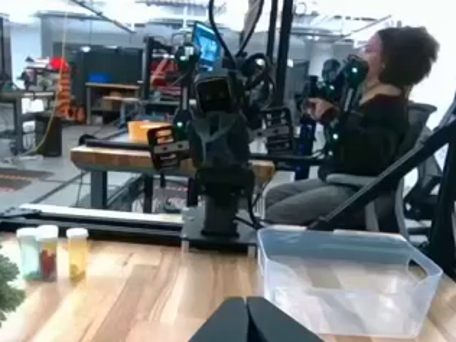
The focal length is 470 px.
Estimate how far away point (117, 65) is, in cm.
474.4
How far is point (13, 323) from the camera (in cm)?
48.7
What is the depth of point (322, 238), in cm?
63.0
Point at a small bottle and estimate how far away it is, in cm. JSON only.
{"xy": [77, 234], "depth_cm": 61.1}
